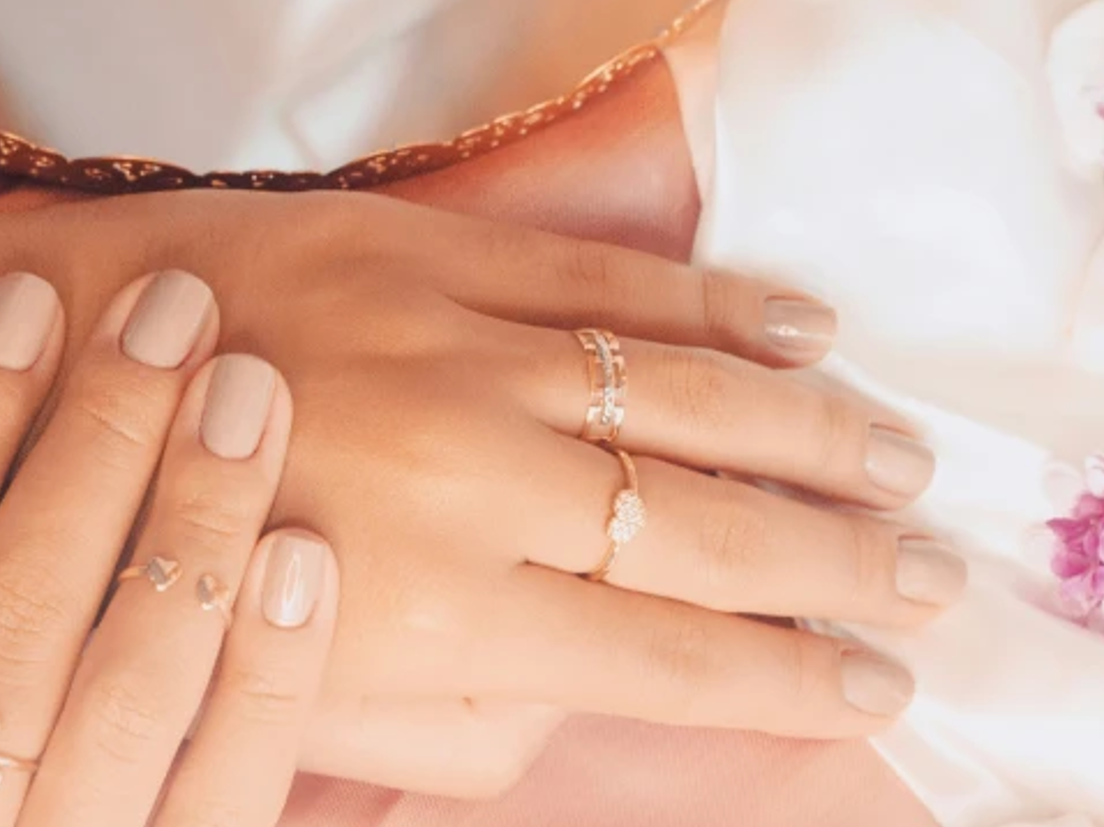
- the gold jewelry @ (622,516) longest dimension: 0.018 metres
